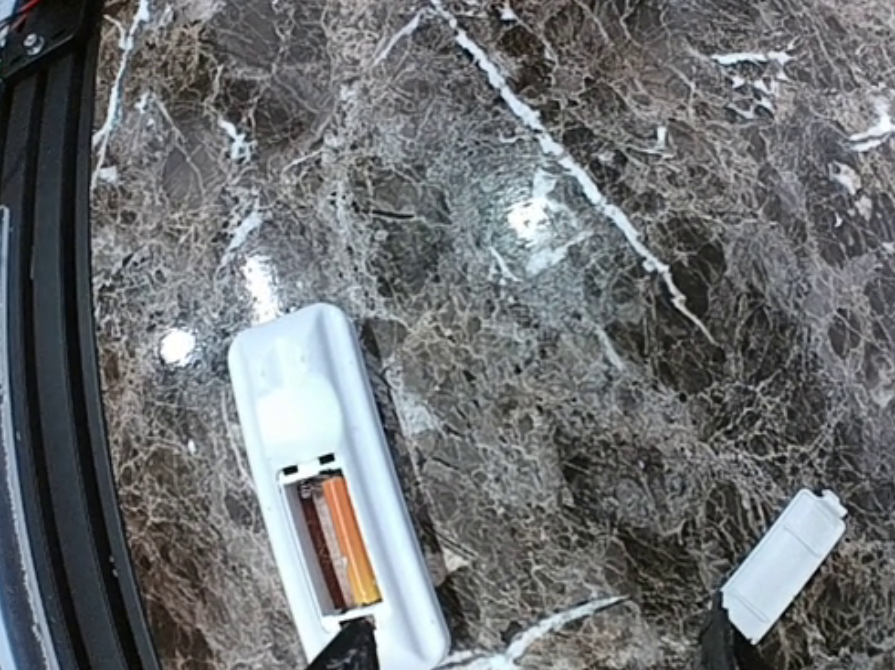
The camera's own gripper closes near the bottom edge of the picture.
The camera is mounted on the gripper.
- The orange battery located at (355, 559): how far in front of the fingers, along the direction the hand points?
a. 127 mm
b. 75 mm
- b. 75 mm
- Could you tell me how far to the left or right the orange battery located at (355, 559) is from the fingers?
a. right: 58 mm
b. left: 58 mm
- b. left: 58 mm
